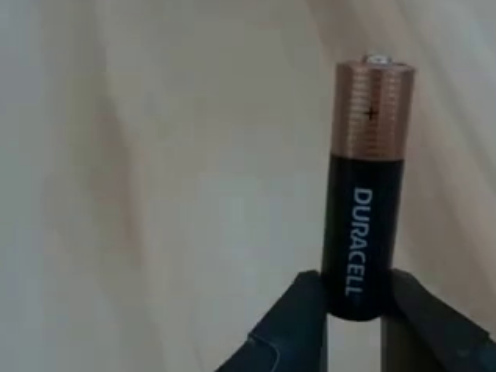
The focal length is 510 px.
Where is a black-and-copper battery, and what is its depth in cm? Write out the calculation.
Pixel: (373, 103)
Edges: (330, 184), (400, 190)
Apparent size = √((400 − 330)² + (190 − 184)²) = 70 px
Physical size ≈ 1.3 cm
Depth = focal length × physical size / apparent size = 510 × 1.3 / 70 = 9.5 cm
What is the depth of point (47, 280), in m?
0.219
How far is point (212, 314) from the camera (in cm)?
21.0
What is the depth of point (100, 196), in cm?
23.4
